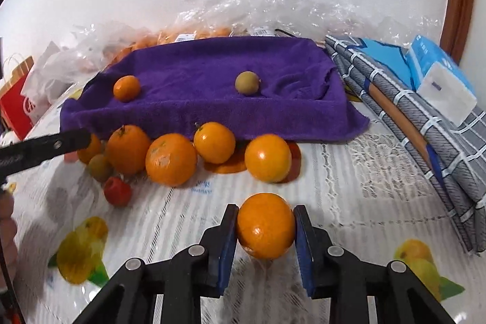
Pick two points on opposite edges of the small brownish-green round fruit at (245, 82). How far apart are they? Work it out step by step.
Real size ≈ 2.7 cm
Endpoints: (235, 80), (259, 85)
Size in the image = √((259 - 235)² + (85 - 80)²) = 25 px
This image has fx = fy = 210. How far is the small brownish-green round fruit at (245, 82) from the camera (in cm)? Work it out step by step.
Depth = focal length × real size / size in the image = 210 × 2.7 / 25 = 22.7 cm
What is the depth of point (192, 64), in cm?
30.8
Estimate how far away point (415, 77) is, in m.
0.227
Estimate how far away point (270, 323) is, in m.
0.090
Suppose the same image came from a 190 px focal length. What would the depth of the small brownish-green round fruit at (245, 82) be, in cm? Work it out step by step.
Depth = focal length × real size / size in the image = 190 × 2.7 / 25 = 20.5 cm
